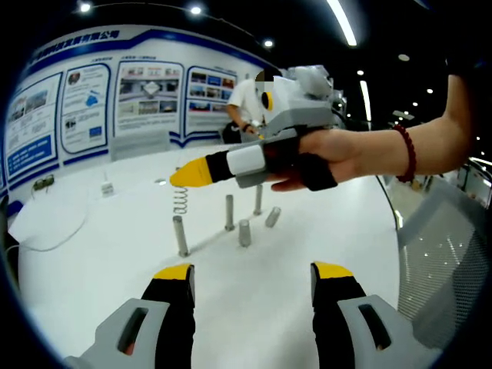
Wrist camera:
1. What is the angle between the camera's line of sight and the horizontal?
20°
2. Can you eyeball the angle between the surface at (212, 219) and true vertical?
90°
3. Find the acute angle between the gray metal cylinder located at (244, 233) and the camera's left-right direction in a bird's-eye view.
88°
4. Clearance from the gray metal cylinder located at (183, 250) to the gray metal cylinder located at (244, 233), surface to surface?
0.073 m
